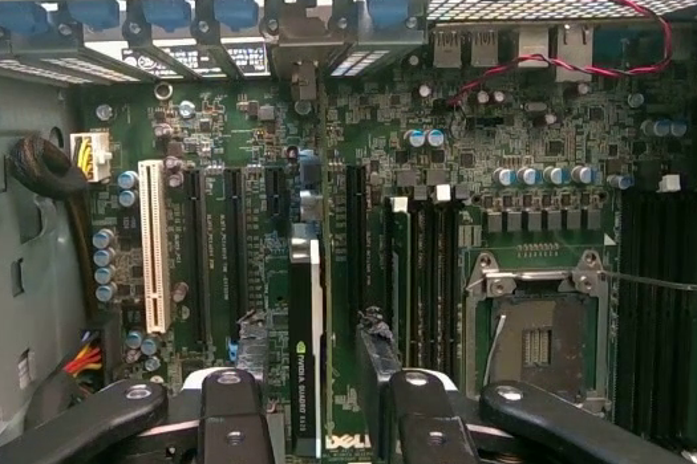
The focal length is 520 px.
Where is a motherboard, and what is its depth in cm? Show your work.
Pixel: (267, 220)
Edges: (96, 299), (642, 232)
Span in pixels = sqrt((642 - 96)^2 + (299 - 232)^2) = 550 px
True span ≈ 28.4 cm
Distance from the camera = focal length * true span / span in pixels = 520 * 28.4 / 550 = 26.9 cm
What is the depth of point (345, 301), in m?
0.273
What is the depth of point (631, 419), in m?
0.278
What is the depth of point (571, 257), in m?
0.273
